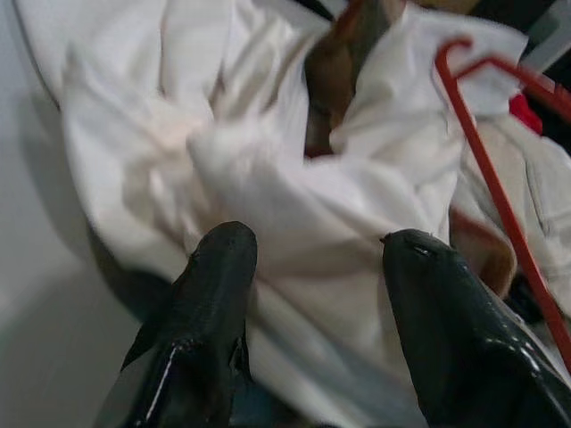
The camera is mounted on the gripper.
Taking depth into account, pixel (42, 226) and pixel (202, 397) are 98 mm apart.
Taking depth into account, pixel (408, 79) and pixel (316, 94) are 63 mm apart.
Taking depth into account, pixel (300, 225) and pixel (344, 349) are 36 mm apart.
